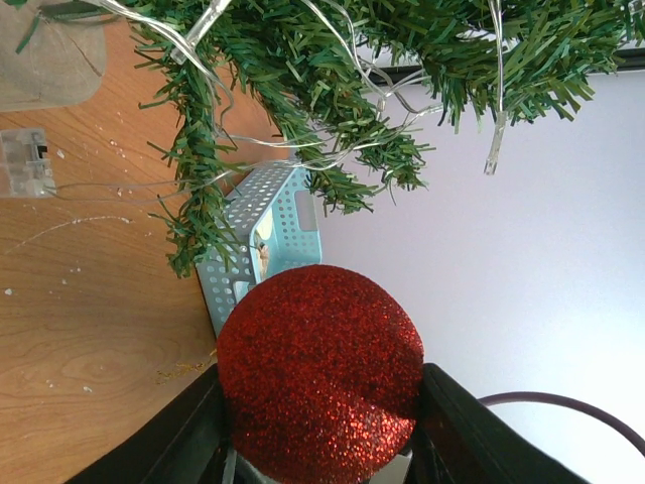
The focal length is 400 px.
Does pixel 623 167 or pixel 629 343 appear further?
pixel 623 167

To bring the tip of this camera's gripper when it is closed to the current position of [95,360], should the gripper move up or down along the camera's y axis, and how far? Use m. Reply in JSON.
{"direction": "down", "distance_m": 0.060}

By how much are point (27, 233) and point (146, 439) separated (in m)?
0.261

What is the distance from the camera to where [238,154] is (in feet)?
1.914

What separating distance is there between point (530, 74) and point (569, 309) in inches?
28.67

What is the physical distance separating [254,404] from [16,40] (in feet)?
0.750

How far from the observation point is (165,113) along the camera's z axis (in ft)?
1.333

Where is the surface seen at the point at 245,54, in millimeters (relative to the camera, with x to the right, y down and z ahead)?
(-38, -96, 200)

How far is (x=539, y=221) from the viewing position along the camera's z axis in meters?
0.774

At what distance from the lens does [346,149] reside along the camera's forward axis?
19.2 centimetres

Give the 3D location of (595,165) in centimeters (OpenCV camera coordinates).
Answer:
(54.4, -15.3, 76.9)

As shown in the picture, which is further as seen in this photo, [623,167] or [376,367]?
[623,167]

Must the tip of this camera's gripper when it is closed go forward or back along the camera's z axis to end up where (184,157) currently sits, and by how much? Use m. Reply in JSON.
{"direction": "forward", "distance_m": 0.075}

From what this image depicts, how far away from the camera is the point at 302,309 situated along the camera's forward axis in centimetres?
8.4

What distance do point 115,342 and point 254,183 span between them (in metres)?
0.296

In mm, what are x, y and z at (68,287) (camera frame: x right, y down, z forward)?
(-186, 33, 290)

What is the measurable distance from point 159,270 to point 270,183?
0.209 m

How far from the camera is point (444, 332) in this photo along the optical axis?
30.44 inches

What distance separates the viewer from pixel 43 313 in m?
0.270

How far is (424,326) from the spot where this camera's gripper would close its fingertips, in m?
0.731

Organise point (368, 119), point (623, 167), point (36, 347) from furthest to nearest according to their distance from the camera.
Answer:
point (623, 167), point (36, 347), point (368, 119)

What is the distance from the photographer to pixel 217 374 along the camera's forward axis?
3.37 inches

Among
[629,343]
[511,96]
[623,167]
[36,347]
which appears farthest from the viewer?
[623,167]

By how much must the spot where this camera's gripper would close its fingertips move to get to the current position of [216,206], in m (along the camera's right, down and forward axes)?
(-0.047, -0.051, 0.082)

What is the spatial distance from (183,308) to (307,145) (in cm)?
29.1

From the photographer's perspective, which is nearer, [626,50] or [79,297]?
[79,297]

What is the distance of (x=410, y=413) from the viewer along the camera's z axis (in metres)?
0.081
